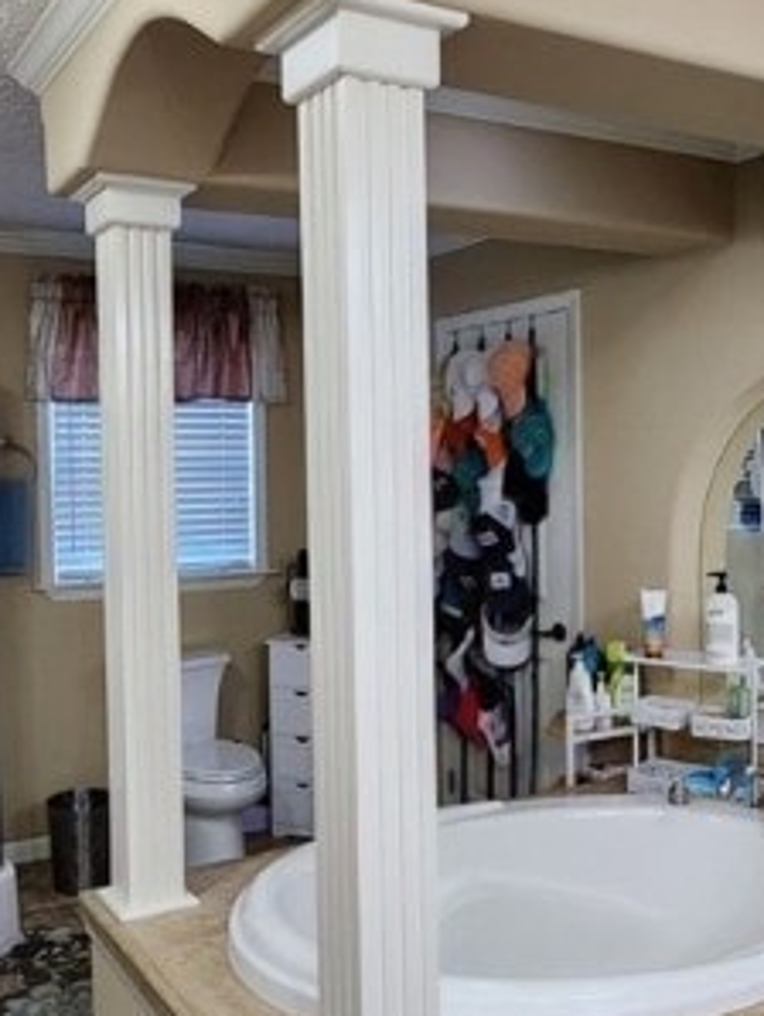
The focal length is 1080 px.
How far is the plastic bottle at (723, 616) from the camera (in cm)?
290.8
